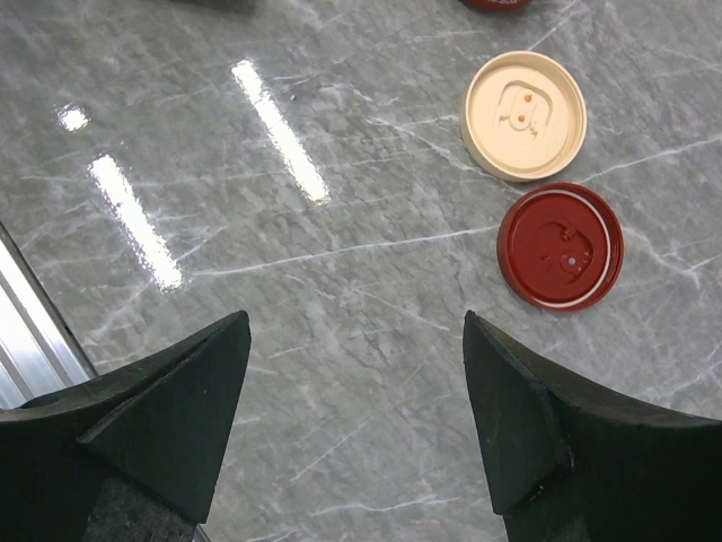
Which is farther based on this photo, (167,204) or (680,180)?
(680,180)

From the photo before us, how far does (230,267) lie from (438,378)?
0.206 m

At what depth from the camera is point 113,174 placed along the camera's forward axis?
36.4 cm

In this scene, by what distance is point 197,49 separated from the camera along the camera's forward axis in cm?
37.7

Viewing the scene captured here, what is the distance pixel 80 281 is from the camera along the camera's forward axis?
0.357 meters

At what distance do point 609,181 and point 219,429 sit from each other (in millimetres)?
432

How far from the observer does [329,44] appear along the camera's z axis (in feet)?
1.291

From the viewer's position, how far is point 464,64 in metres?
0.411

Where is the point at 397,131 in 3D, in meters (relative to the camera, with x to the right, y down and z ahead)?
(0.026, -0.123, 0.399)

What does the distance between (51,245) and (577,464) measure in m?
0.411

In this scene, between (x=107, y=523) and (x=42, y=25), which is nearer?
(x=107, y=523)

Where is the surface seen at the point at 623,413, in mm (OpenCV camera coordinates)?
(39, 23, 68)

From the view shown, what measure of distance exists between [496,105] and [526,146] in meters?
0.046

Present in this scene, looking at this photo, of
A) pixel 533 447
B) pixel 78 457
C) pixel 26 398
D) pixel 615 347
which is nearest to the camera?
pixel 78 457

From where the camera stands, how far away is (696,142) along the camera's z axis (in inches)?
17.48

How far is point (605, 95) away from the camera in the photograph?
0.431 meters

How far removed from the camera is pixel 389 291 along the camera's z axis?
0.393 meters
